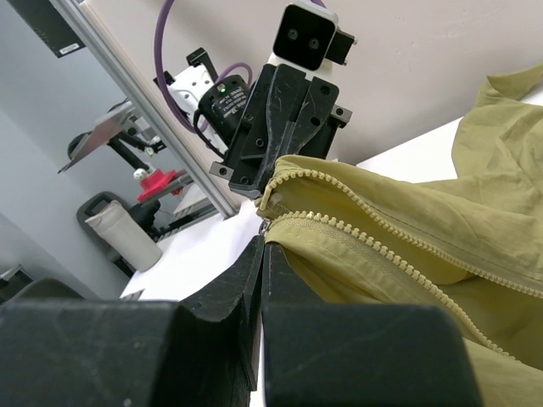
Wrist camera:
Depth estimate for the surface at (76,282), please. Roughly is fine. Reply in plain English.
It's 97 inches away.
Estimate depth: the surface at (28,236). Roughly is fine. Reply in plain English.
About 89 inches.
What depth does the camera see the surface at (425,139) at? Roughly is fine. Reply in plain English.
The camera is 25 inches from the surface at (425,139).
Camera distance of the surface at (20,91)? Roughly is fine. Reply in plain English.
It's roughly 83 inches from the lens.
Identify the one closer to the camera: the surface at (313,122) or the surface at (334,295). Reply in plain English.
Closer: the surface at (334,295)
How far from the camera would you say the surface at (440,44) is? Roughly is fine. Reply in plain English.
About 24 inches from the camera.
